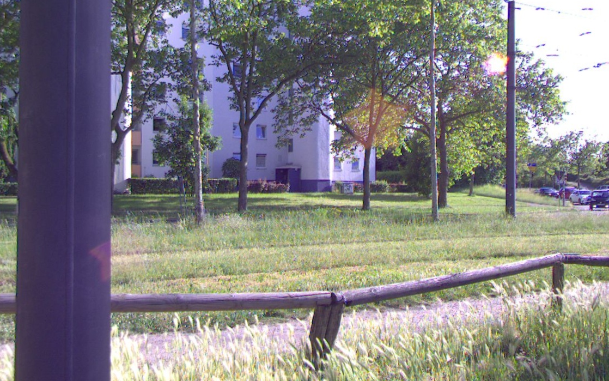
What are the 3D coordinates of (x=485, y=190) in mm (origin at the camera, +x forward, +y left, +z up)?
(59935, -19783, 20)

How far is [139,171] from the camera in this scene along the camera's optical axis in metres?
45.3

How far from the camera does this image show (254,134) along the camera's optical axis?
52.4 m

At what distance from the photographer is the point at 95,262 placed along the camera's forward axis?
7870 millimetres

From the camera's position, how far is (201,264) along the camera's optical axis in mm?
8202

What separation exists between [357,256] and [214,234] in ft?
12.5

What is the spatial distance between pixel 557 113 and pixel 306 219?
24186 millimetres

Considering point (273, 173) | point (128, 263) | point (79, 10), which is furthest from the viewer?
point (273, 173)

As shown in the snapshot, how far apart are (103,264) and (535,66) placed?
3104cm

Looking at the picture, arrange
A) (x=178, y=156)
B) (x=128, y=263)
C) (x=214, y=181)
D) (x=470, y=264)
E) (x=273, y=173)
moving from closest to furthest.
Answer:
(x=128, y=263)
(x=470, y=264)
(x=178, y=156)
(x=214, y=181)
(x=273, y=173)

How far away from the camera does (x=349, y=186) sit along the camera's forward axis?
4799cm

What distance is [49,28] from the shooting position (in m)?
1.76

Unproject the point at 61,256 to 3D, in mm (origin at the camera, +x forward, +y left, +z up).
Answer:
(9120, 4221, -1110)

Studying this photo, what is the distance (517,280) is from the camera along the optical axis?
7677mm

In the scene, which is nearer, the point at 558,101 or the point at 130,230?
the point at 130,230

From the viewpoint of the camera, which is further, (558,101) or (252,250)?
(558,101)

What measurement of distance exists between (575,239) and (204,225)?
895 centimetres

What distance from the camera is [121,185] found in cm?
4011

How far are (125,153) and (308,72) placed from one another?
17.4 meters

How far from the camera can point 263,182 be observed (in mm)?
46945

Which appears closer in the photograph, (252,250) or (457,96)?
(252,250)

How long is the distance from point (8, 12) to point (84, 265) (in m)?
6.81

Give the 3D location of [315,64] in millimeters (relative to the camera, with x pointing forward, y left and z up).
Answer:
(29942, -583, 6802)
